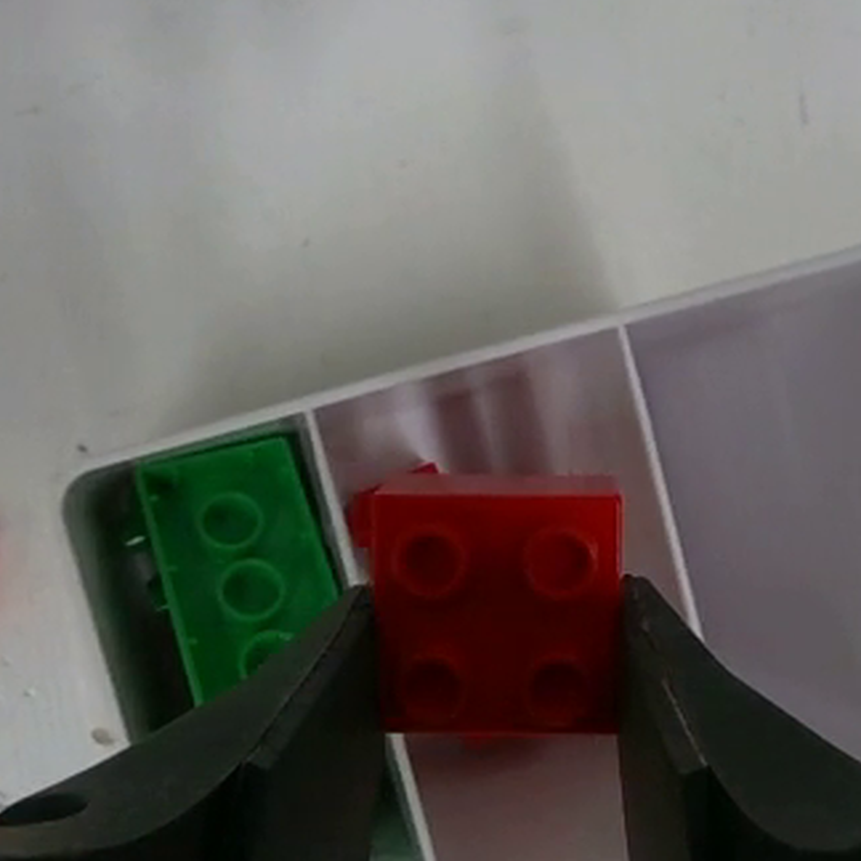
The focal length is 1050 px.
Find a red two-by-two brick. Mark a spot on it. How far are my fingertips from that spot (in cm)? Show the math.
Where the fingertips would meet: pixel (502, 605), depth ≈ 14.9 cm
Red two-by-two brick: pixel (492, 596), depth ≈ 13.0 cm
Ahead = object depth - fingertip depth = 13.0 - 14.9 = -1.9 cm
Right of the fingertips ≈ -0.1 cm
Down from the fingertips ≈ -0.3 cm
Straight-line distance = sqrt(ahead^2 + right^2 + down^2) = sqrt((-1.9)^2 + (-0.1)^2 + (-0.3)^2) = 1.9 cm
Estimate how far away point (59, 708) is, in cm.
25.4
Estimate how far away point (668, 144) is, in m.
0.289
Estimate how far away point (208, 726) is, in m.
0.094
